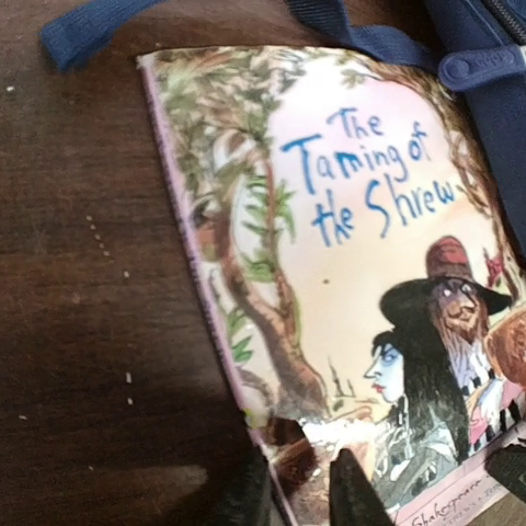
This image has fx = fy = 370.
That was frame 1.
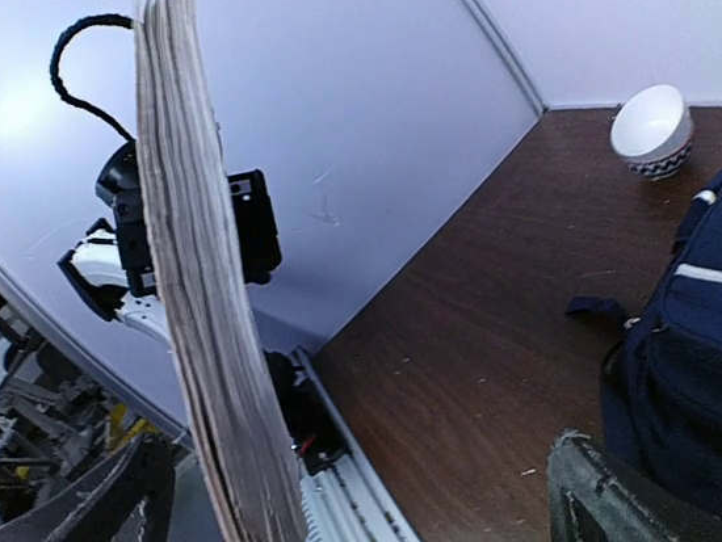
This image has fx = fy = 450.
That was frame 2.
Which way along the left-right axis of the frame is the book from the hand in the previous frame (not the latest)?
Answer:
right
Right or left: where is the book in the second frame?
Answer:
left
